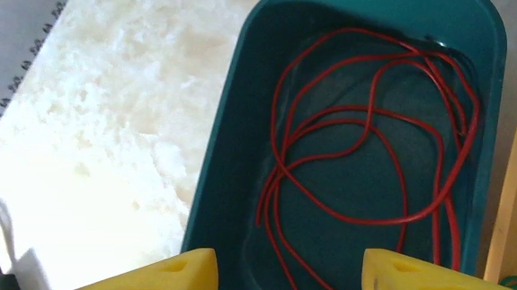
Determine how far the end effector tips are from the teal bin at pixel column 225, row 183. No need to be exact. Say it as you would aloud. Seventeen centimetres
